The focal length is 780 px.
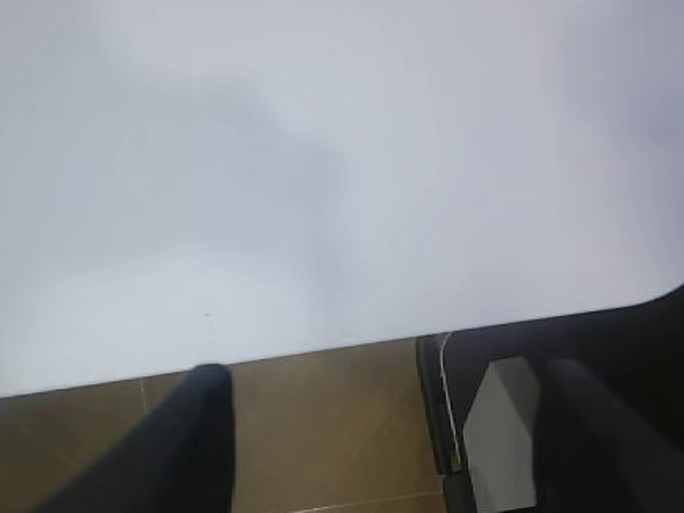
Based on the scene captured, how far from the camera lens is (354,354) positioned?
125.0 centimetres

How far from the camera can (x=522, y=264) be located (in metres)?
0.299

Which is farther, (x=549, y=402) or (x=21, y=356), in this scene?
(x=21, y=356)

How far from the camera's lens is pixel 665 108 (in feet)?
0.951

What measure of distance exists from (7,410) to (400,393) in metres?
0.622

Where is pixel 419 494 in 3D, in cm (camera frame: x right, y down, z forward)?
(12.4, 37.7, 126.6)

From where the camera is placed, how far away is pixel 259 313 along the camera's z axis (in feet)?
1.008

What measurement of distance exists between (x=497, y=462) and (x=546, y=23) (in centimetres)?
65.1

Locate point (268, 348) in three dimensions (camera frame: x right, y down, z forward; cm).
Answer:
(-2.8, 3.6, 30.8)

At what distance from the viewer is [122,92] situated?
0.302 meters

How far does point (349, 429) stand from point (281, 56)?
1030 mm

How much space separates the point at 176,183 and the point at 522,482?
577 millimetres

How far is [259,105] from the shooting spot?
0.299 m

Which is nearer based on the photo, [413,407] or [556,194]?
[556,194]

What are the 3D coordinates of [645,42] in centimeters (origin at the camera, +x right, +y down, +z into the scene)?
(11.4, -8.1, 28.8)

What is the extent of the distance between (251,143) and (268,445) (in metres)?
1.034

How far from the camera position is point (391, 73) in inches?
11.60

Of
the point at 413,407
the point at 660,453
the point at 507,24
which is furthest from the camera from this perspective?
the point at 413,407

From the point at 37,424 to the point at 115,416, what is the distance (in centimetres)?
12.3

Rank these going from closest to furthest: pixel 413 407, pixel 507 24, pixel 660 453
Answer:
1. pixel 660 453
2. pixel 507 24
3. pixel 413 407

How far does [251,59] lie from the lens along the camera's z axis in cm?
29.7

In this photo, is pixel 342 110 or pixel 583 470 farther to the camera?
pixel 342 110

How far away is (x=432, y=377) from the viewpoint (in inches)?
45.37
